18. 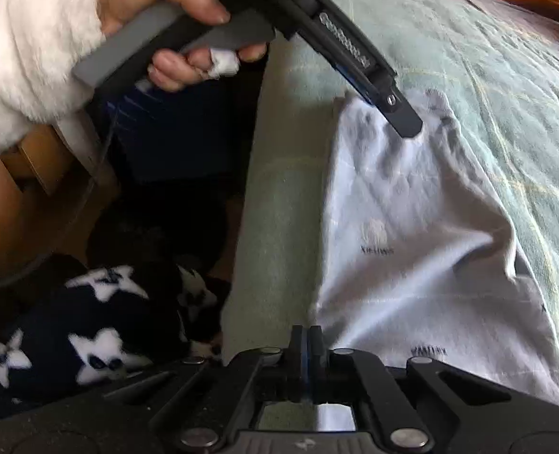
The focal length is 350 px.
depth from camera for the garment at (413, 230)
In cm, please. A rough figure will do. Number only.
20
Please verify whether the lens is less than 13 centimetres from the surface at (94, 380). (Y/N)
N.
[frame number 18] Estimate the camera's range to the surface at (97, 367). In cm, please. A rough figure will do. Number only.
21
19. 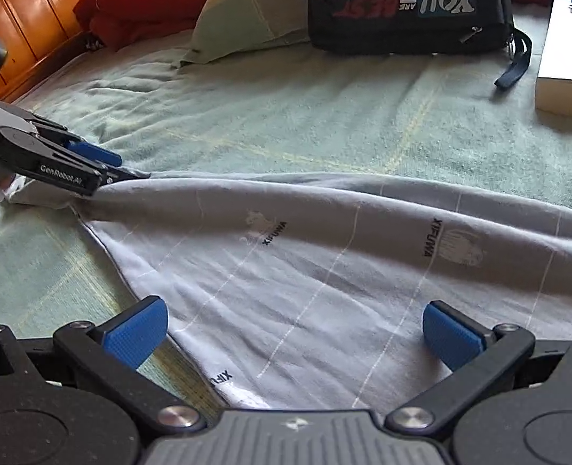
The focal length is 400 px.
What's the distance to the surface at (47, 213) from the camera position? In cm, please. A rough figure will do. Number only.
33
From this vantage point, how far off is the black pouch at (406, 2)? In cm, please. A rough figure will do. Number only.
31
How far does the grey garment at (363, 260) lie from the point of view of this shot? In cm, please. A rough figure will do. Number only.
18
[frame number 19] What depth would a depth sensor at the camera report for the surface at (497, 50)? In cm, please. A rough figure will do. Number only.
29
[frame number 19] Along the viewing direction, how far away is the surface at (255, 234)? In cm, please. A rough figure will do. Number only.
22
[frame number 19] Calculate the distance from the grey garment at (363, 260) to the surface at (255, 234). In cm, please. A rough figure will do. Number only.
7
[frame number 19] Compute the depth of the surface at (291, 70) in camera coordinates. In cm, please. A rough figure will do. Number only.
38
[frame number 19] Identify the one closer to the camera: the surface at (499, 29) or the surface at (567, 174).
surface at (567, 174)
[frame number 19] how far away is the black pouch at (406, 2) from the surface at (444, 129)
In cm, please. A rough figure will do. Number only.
17
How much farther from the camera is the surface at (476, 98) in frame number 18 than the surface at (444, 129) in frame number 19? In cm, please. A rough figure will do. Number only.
7
